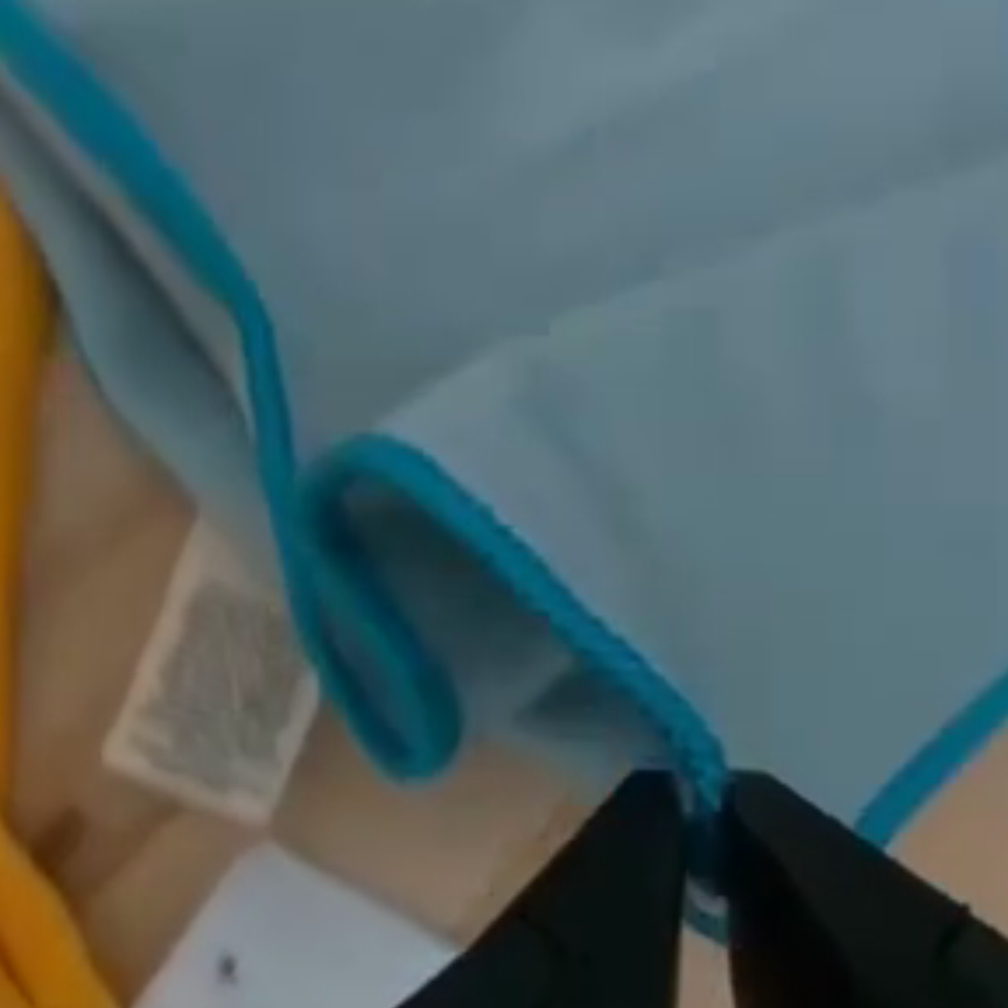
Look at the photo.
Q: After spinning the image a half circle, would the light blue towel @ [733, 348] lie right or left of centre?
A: Left
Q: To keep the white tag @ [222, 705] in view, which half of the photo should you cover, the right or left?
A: Right
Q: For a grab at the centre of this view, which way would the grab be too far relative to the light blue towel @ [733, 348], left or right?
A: Left
